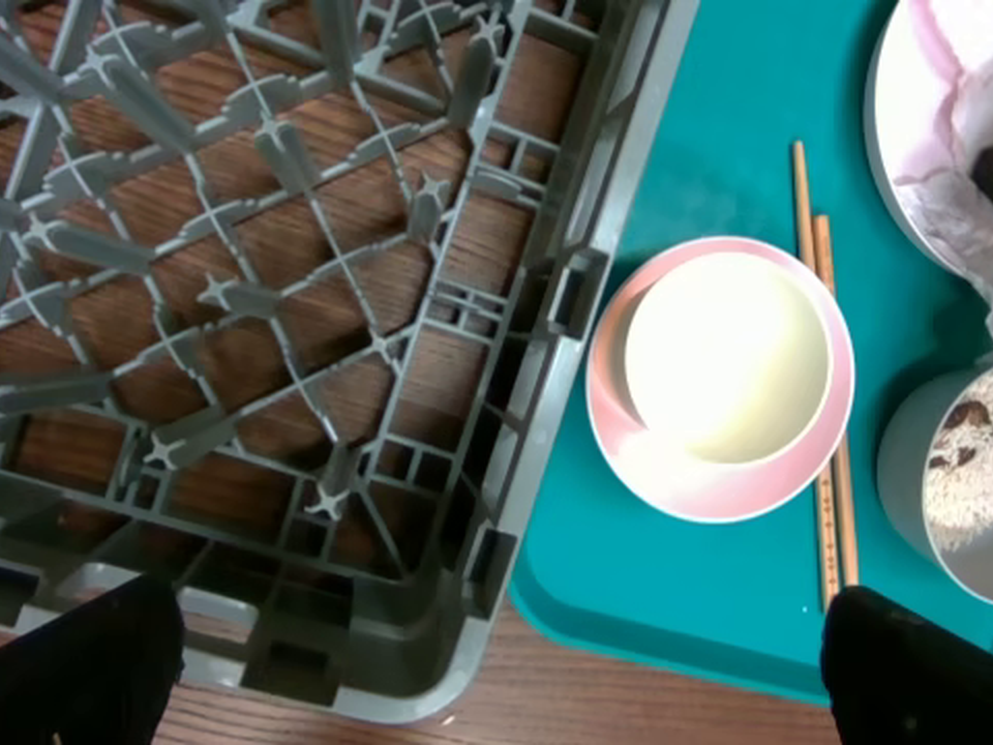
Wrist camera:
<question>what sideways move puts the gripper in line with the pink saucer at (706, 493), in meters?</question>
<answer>right by 0.086</answer>
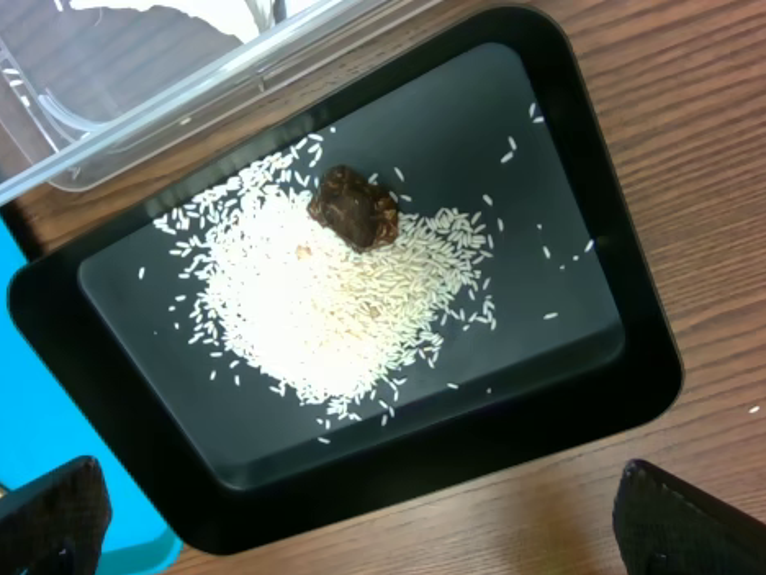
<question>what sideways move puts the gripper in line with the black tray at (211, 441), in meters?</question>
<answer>left by 0.089</answer>
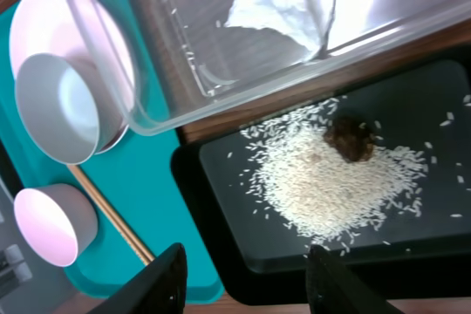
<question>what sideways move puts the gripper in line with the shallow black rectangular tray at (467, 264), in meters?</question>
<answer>right by 0.192</answer>
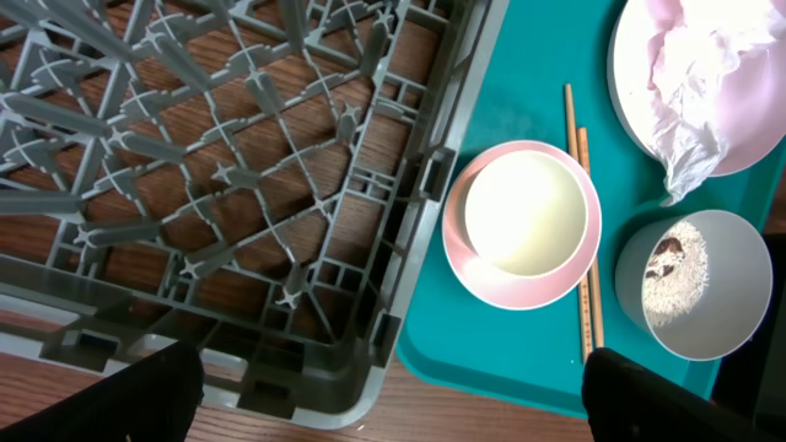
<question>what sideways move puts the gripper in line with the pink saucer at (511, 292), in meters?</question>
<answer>right by 0.084</answer>
